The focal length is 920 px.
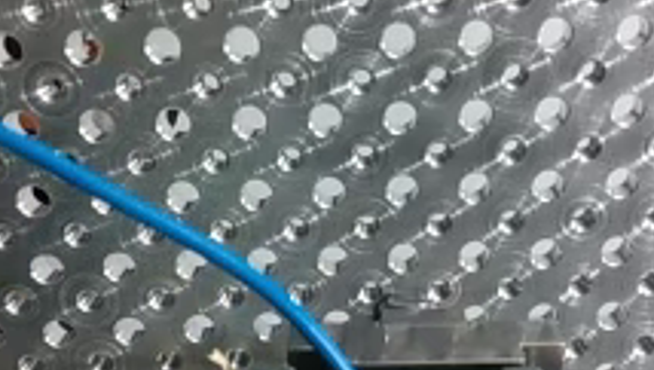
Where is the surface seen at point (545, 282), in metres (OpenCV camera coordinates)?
(0.062, 0.028, 0.258)

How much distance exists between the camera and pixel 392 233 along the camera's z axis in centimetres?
25.6

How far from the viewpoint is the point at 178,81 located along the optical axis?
246 millimetres

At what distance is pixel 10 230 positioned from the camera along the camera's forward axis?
261 mm

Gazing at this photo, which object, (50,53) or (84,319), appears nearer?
(50,53)

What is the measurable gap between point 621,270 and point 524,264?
0.092 feet

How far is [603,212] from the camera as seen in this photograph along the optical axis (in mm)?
251

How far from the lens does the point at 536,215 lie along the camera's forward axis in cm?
25.3

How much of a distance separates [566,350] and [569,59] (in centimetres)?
8.5

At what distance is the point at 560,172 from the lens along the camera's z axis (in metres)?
0.25

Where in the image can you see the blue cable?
(41,163)

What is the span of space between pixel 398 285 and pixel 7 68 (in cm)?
11.8

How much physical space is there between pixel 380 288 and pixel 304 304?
2.3 cm

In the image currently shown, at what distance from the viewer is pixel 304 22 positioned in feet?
0.79

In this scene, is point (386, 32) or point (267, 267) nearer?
point (386, 32)

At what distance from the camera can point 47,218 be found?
10.19 inches

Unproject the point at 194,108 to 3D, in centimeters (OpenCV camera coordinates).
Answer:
(-3.5, -2.0, 24.8)
